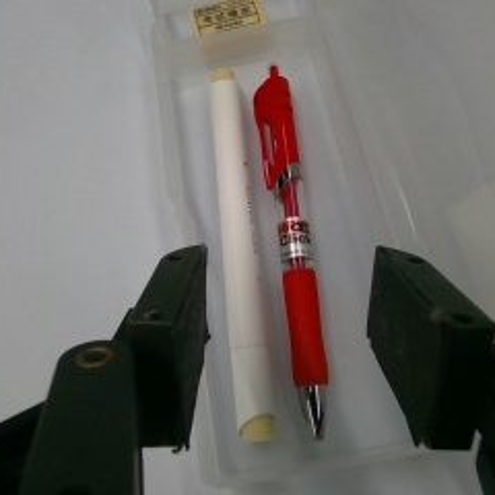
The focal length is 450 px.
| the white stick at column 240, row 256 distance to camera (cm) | 16.3 |
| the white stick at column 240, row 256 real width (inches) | 0.5 |
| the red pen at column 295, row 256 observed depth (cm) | 15.6 |
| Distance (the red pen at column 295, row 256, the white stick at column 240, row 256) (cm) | 2.0 |
